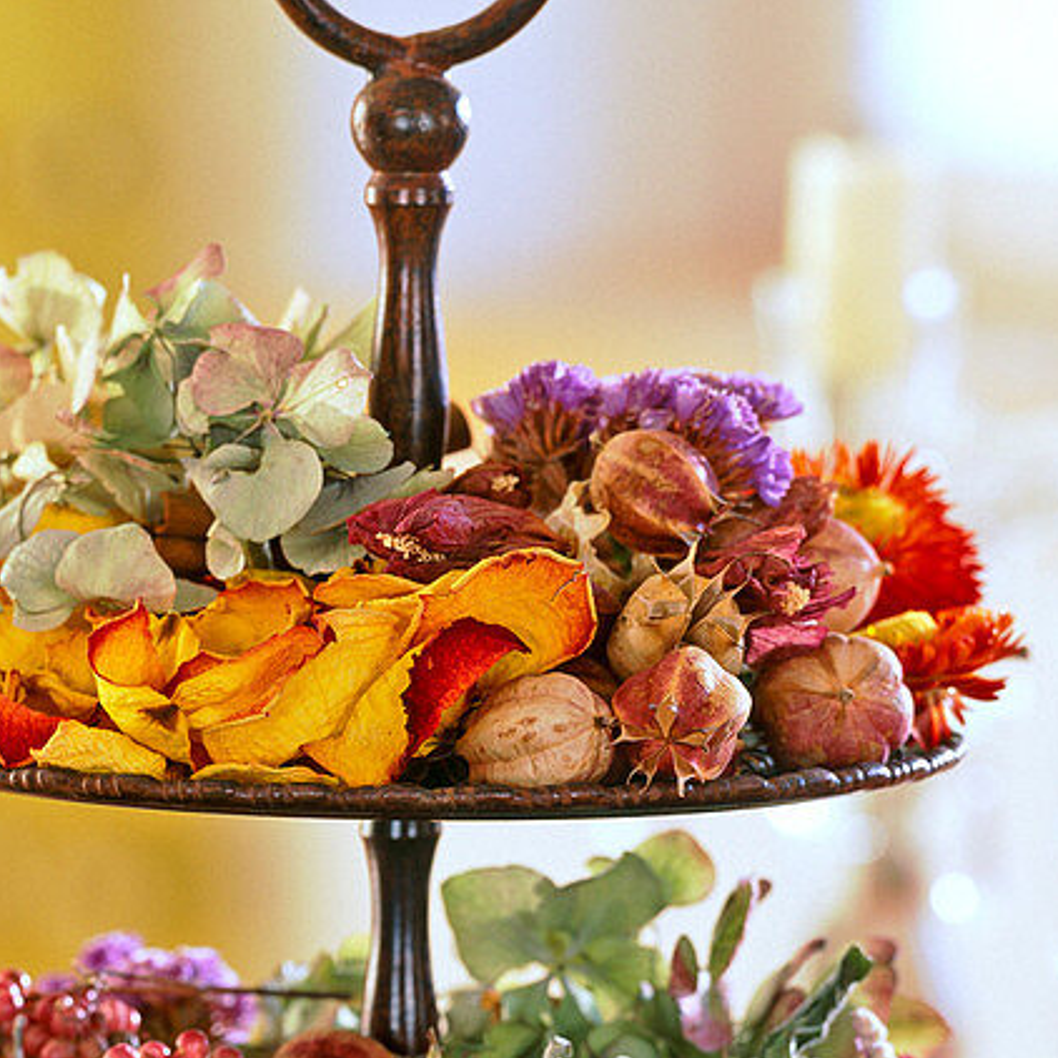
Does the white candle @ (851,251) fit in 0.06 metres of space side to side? yep
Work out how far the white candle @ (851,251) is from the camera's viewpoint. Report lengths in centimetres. 149.0 centimetres
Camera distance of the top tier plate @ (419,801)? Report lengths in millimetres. 962 millimetres
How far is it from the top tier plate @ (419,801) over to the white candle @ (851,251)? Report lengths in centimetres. 57.4 centimetres
